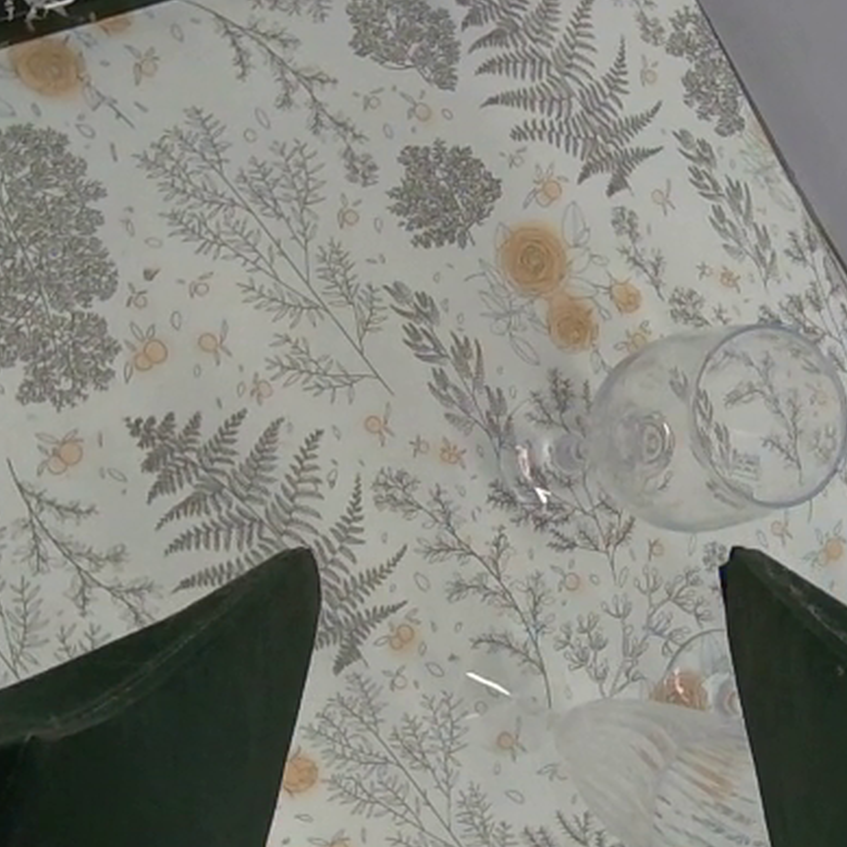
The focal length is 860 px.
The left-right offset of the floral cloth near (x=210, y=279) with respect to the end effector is 154 millimeters to the left.
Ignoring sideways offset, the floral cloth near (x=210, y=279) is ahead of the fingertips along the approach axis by 250 millimeters.
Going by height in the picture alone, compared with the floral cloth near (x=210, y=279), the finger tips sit lower.
